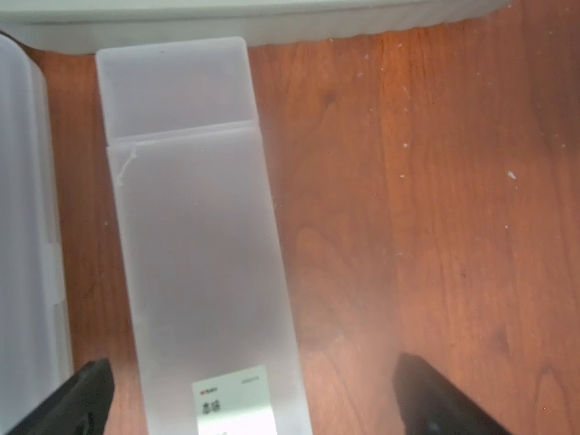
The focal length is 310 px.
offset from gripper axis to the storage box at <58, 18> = 2.6 inches left, 3.6 inches up.
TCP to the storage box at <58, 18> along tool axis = 2.2 inches.
